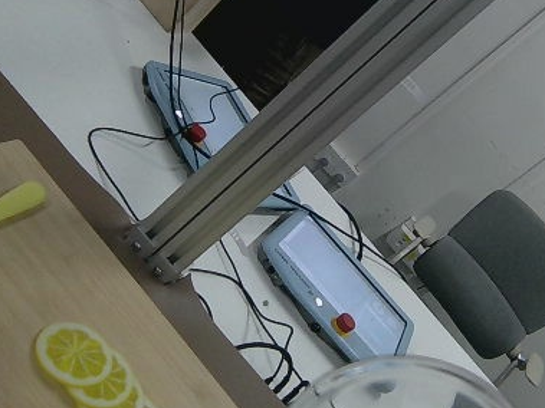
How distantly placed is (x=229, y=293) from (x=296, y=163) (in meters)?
0.381

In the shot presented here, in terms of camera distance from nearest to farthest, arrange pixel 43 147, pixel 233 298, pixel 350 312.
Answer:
pixel 43 147, pixel 233 298, pixel 350 312

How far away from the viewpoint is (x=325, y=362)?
98.3 centimetres

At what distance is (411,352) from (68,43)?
76.9 cm

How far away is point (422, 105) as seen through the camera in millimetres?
2457

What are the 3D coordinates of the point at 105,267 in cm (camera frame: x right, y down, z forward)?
(-14.7, 5.6, 61.6)

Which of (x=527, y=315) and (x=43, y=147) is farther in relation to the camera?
(x=527, y=315)

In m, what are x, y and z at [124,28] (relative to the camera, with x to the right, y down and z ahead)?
(-0.259, -0.310, 1.181)

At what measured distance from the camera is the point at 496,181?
2.447 meters

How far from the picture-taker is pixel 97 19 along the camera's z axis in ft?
3.732

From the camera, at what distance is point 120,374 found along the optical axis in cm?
54.2

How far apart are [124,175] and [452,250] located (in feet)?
4.663

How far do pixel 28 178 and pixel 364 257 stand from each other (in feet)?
2.498

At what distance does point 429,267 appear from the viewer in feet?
6.882

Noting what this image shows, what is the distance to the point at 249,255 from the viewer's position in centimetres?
101.9

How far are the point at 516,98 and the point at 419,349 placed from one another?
1.433m

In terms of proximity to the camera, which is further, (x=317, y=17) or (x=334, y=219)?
(x=317, y=17)

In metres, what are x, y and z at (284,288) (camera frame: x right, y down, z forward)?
(0.018, 0.128, 1.025)

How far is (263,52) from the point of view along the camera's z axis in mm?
1624

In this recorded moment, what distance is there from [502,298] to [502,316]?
0.238 ft

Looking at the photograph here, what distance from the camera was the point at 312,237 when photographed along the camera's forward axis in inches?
44.31

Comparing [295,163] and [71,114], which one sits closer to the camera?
[295,163]

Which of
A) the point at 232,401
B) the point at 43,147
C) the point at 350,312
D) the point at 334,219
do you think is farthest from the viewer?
the point at 334,219
